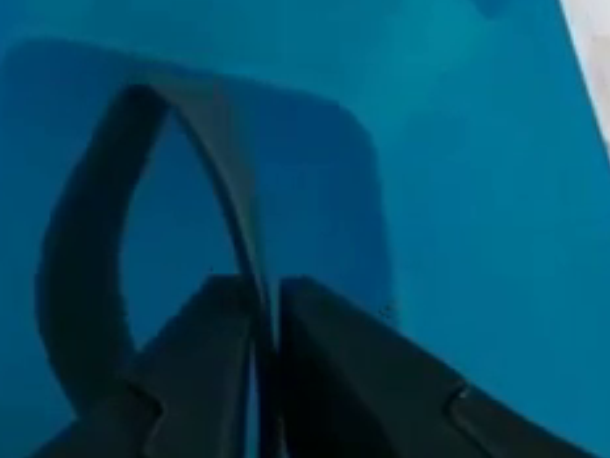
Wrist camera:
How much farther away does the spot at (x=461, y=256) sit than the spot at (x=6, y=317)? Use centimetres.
Approximately 3.8 cm
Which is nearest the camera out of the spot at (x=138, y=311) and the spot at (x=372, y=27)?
The spot at (x=138, y=311)
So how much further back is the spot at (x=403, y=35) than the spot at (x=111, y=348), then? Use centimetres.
Approximately 4.9 cm
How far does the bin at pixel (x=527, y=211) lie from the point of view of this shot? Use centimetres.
Approximately 19.5 cm
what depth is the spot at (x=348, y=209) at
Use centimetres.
Approximately 23.1 cm
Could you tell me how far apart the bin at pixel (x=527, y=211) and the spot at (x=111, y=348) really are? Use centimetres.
Approximately 9.5 cm
